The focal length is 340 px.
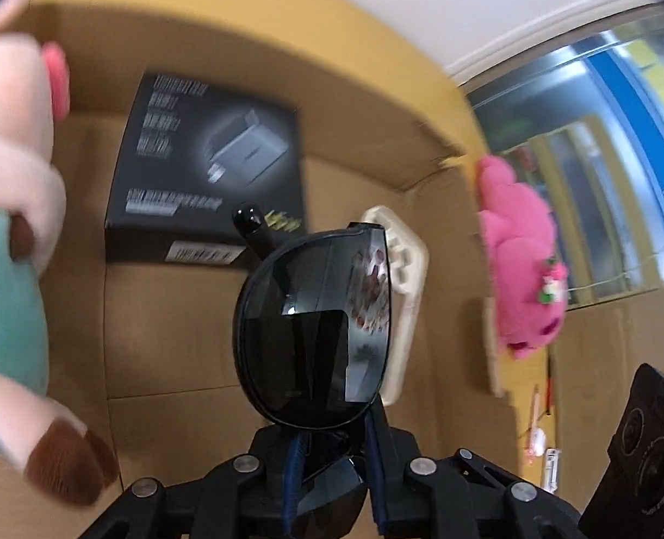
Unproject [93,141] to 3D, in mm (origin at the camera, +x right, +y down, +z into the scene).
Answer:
(-136, -79, 149)

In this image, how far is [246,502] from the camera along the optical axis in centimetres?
6.2

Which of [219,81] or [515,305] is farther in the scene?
[515,305]

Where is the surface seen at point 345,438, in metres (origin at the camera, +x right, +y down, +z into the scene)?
(0.004, 0.056, 0.102)

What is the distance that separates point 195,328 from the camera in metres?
0.161

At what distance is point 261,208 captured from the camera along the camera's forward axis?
15.9 cm

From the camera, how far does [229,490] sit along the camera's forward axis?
6.2cm

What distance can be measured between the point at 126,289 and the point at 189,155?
0.232 feet

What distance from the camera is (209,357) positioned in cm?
16.1

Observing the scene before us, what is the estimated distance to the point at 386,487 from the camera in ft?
0.223

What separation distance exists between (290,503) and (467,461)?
5.6 cm

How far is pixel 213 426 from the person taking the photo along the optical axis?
14.9 cm

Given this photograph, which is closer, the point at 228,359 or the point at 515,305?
the point at 228,359

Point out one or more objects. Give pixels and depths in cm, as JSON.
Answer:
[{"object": "packet", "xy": [539, 449], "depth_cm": 41.5}, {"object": "black product box", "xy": [213, 175], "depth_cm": 14.6}, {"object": "pink plush", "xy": [523, 273], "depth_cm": 33.9}]

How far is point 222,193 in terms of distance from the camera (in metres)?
0.147

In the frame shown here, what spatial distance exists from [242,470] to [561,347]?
28.13 inches

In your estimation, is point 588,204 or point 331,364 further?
point 588,204

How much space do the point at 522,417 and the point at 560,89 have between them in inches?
28.25
